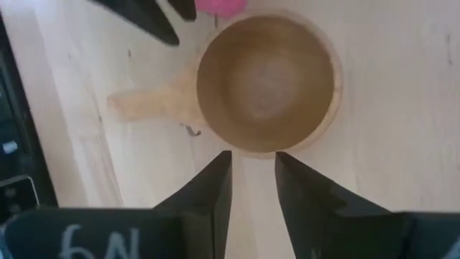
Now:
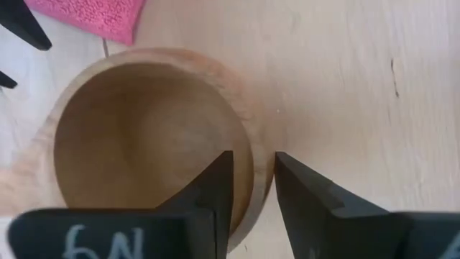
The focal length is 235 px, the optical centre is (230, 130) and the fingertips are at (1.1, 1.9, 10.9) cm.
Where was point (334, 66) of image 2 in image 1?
[408, 45]
